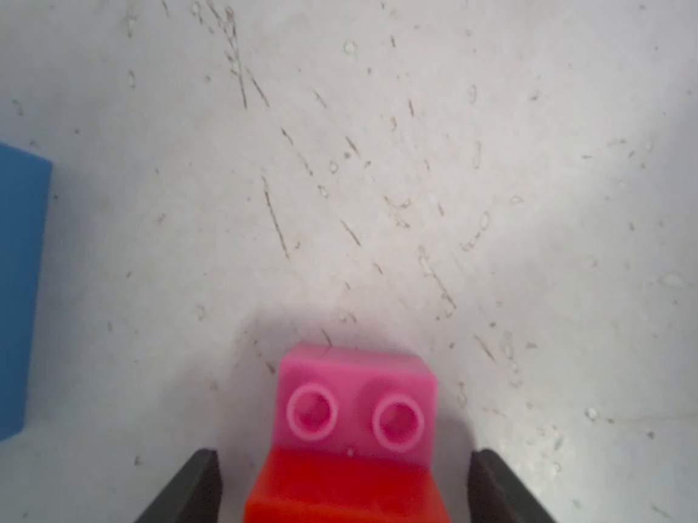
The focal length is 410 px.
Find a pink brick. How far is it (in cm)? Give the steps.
Pixel: (357, 400)
Edges: (277, 395), (435, 413)
Size in the image = √((435 − 277)² + (413 − 395)²) = 159 px
Actual size ≈ 3.2 cm
Distance from the camera = focal length × actual size / size in the image = 410 × 3.2 / 159 = 8.3 cm
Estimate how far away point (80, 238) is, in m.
0.101
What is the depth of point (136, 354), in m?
0.099
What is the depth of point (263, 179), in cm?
10.1
